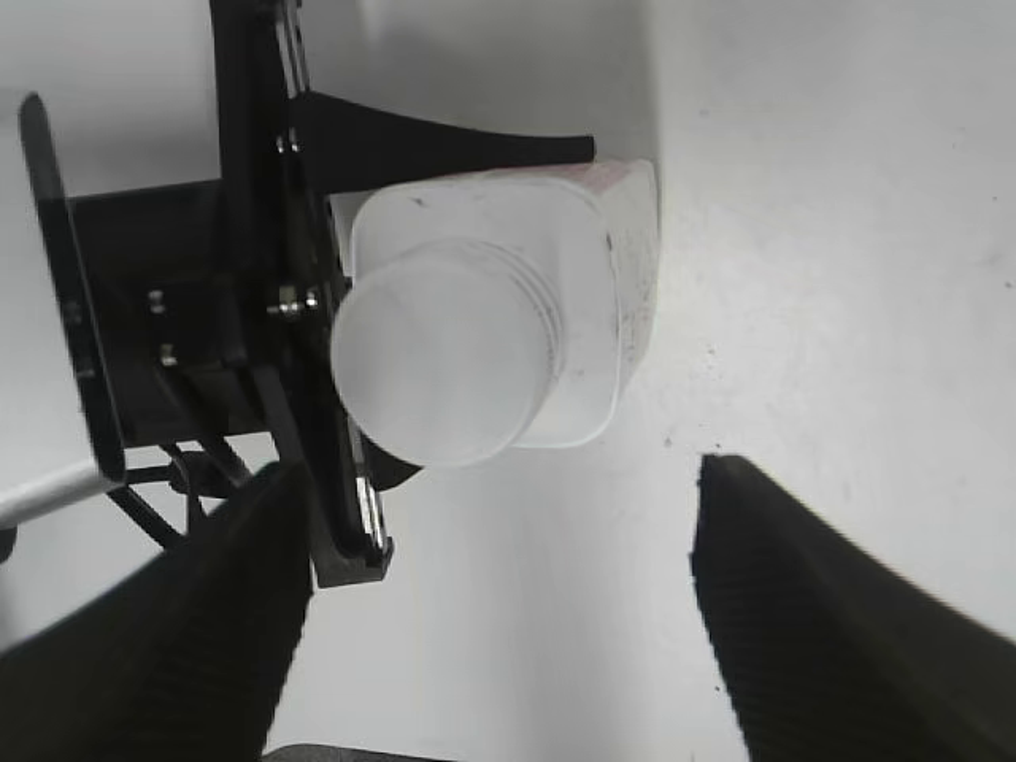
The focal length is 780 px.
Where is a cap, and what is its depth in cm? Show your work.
Location: (442, 351)
Edges: (348, 409), (546, 301)
Size in the image = sqrt((546 - 348)**2 + (409 - 301)**2) = 226 px
True size ~ 4.4 cm
Depth = focal length * true size / size in the image = 780 * 4.4 / 226 = 15.2 cm
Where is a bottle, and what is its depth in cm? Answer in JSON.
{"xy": [596, 304], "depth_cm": 16.1}
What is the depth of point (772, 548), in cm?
9.2
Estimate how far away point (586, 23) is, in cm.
22.7
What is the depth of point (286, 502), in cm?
10.7
